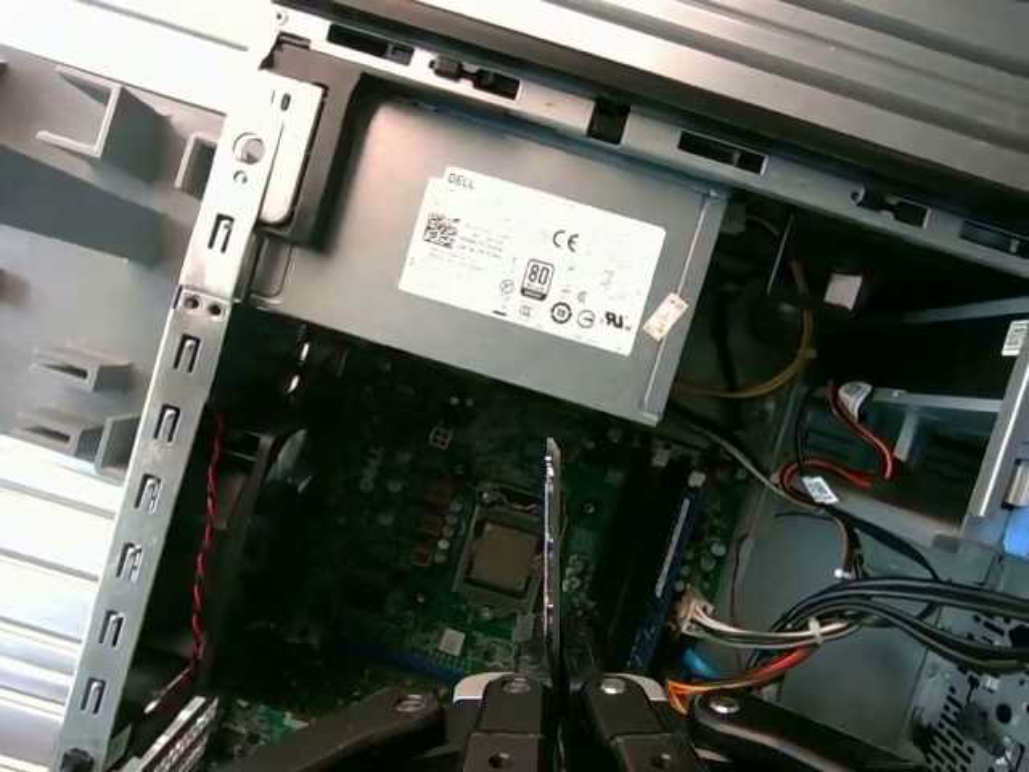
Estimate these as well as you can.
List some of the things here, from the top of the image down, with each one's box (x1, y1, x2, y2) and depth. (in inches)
metal drive bay: [399, 167, 666, 355], 8.0 in
green motherboard: [217, 349, 746, 758], 13.8 in
red twisted wire: [185, 412, 225, 682], 8.0 in
cpu processor: [453, 482, 543, 613], 13.7 in
blue ram module: [629, 489, 701, 674], 12.9 in
black cable bundle: [773, 577, 1029, 676], 11.5 in

